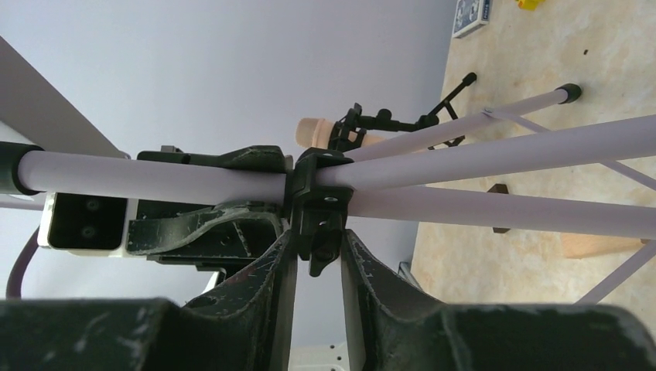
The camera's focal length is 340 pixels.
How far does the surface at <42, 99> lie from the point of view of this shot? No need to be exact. Roughly 21 cm.
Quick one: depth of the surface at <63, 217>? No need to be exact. Roughly 21 cm.
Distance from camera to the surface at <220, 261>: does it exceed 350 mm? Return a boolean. False
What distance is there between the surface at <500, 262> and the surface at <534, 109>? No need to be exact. Roughly 22 cm.
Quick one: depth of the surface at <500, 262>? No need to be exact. Roughly 44 cm.
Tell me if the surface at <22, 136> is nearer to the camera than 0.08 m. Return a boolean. False
